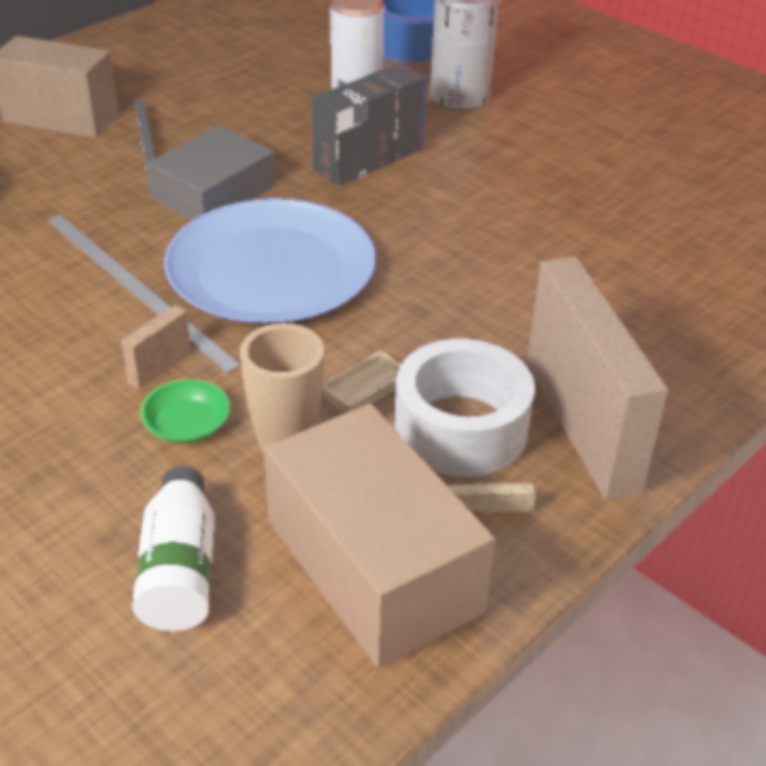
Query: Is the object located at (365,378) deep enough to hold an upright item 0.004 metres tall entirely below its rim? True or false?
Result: True
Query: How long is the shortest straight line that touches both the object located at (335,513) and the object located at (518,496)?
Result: 0.027 metres
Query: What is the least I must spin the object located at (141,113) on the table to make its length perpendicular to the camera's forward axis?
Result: 76 deg
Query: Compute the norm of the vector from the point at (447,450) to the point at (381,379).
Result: 0.115 metres
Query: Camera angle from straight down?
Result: 48 deg
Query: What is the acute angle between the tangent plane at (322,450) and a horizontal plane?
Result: 0 deg
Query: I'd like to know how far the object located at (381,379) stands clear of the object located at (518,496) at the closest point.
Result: 0.114 metres
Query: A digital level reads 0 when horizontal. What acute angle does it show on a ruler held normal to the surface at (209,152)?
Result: 90 deg
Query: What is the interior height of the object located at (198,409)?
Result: 0.012 metres
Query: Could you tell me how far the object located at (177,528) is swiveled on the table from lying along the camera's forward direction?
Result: 4 deg
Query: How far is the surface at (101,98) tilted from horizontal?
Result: 89 deg
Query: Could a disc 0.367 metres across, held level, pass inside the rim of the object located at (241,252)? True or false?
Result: False
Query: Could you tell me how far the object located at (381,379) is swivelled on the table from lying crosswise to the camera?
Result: 42 deg
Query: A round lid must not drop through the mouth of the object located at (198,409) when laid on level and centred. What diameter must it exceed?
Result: 0.062 metres
